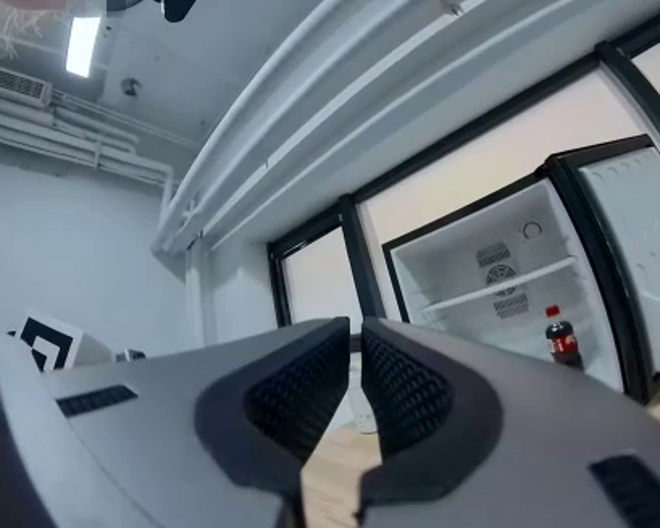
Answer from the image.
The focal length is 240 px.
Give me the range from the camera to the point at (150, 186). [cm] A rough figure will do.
Around 228 centimetres
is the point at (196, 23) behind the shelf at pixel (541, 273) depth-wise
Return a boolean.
True
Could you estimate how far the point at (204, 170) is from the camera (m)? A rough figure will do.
Around 1.28 metres
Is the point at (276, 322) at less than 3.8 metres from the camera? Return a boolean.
True
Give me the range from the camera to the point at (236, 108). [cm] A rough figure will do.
Around 91 centimetres
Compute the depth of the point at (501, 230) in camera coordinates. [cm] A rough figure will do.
Around 55 centimetres
